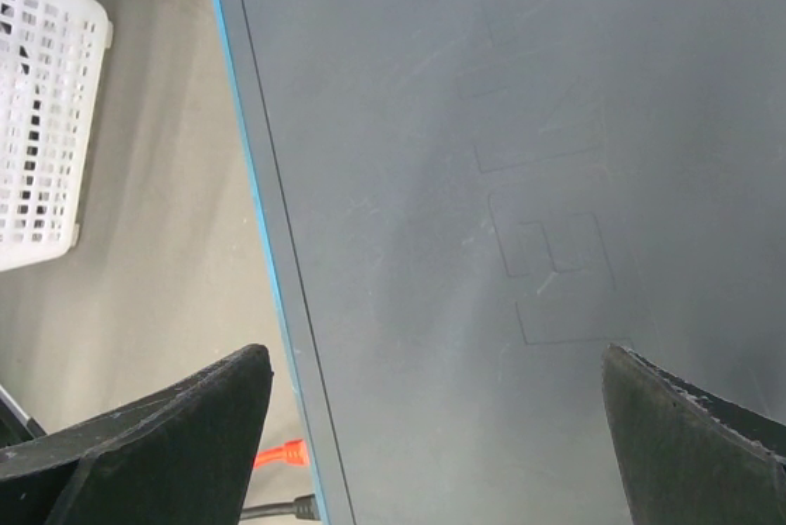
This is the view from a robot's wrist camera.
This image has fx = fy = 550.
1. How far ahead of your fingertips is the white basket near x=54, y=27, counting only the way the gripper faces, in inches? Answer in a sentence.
Counting only the direction the gripper points, the white basket is ahead of the jaw tips by 11.4 inches.
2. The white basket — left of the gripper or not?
yes
